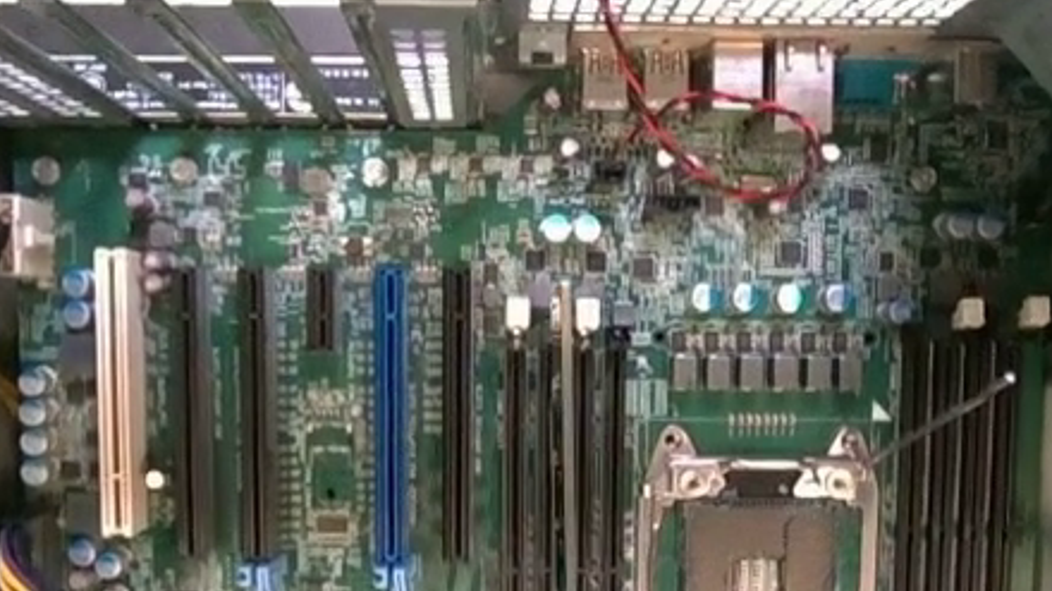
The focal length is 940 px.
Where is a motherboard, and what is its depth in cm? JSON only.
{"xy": [390, 405], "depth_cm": 28.8}
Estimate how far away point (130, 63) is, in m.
0.224
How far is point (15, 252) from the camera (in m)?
0.266
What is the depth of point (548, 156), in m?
0.291
